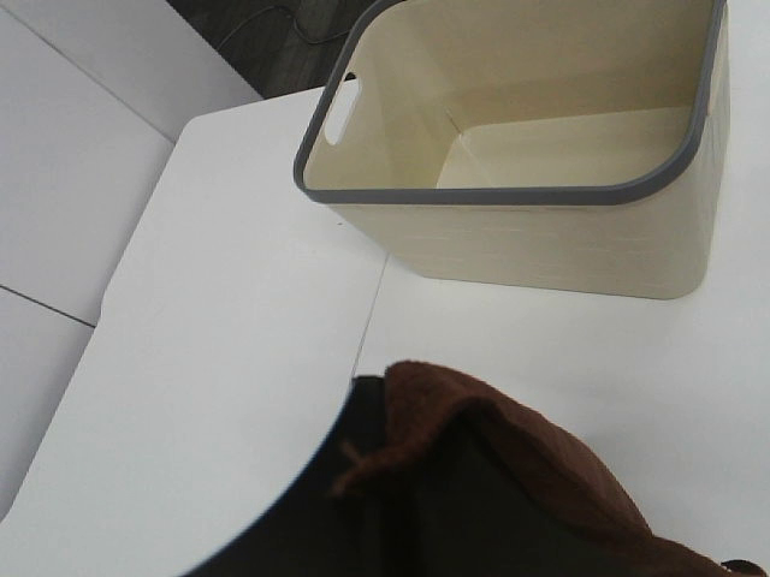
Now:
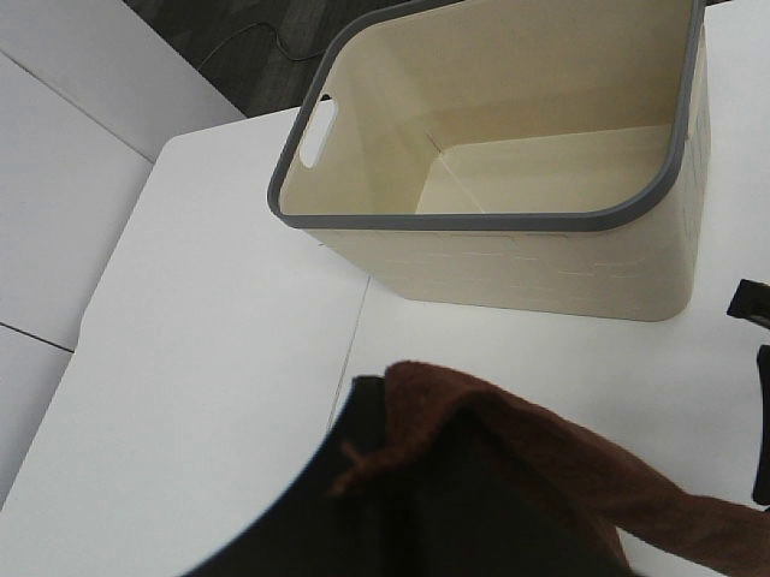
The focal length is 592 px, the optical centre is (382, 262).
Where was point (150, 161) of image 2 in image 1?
[172, 141]
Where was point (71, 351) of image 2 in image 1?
[92, 326]
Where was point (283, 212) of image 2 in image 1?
[307, 186]
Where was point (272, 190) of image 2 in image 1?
[297, 165]
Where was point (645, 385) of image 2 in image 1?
[658, 360]
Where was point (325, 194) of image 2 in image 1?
[347, 171]
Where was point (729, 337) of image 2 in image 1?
[742, 315]
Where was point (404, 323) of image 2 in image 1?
[422, 300]
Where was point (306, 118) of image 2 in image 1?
[330, 96]
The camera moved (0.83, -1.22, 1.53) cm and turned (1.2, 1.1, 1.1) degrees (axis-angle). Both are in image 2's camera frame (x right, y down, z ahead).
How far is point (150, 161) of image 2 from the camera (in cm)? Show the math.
Match in image 1: (172, 141)
Lens distortion: small
Corrected for the turn = (172, 141) rotated by (-1.2, -1.1, -1.1) degrees = (158, 157)
Disparity in x = 158 - 150 = 8 px, too small to triangulate
Depth by eye ~ 126.3 cm
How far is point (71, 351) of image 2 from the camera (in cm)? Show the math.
Match in image 1: (92, 326)
Lens distortion: small
Corrected for the turn = (92, 326) rotated by (-1.2, -1.1, -1.1) degrees = (78, 345)
Disparity in x = 78 - 71 = 7 px, too small to triangulate
Depth by eye ~ 104.2 cm
